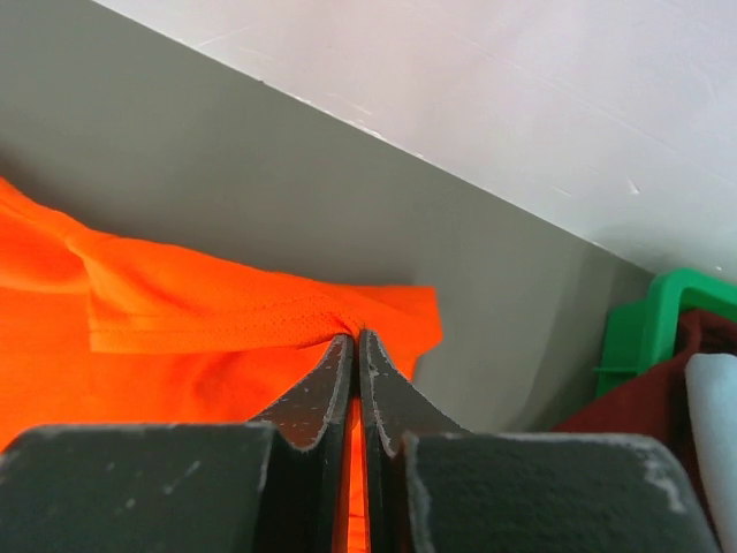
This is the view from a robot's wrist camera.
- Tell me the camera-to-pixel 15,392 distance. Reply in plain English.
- Looks like 22.5 centimeters.
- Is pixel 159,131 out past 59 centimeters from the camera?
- no
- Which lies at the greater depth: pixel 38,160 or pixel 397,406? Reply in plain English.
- Probably pixel 38,160.
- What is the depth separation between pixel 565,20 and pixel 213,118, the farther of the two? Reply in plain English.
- Depth difference is 9.9 centimeters.
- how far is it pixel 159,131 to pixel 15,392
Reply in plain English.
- Looks like 15.9 centimeters.
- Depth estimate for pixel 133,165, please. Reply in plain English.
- Roughly 25.8 centimeters.
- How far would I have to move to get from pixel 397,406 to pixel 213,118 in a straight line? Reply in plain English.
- Straight line: 24.5 centimeters.
